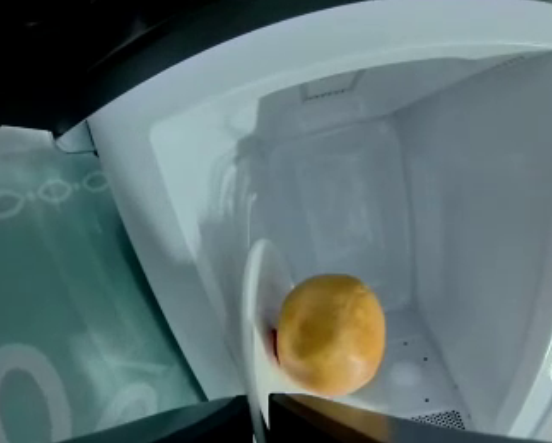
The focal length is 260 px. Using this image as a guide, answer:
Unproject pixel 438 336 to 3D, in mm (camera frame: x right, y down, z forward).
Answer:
(201, 130, 268)

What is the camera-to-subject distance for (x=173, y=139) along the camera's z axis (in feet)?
0.329

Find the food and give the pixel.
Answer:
(332, 334)

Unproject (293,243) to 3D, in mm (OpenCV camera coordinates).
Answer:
(22, 28, 325)

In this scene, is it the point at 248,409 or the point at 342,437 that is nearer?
the point at 342,437

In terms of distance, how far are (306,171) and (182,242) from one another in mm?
247

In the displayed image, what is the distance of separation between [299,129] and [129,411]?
0.301 m

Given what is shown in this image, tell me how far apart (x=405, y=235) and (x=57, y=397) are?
1.222ft

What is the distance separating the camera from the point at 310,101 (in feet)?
0.861

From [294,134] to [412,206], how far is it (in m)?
0.169

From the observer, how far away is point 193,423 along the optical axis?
0.061 meters

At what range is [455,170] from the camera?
0.224 meters

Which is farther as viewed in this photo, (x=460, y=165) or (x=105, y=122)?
(x=460, y=165)

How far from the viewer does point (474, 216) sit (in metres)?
0.207

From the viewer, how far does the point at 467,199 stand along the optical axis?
0.214m

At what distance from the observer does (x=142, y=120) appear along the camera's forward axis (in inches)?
3.36

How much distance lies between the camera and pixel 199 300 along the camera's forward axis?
0.346 ft

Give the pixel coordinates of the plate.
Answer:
(255, 318)

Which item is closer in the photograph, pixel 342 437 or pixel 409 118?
pixel 342 437
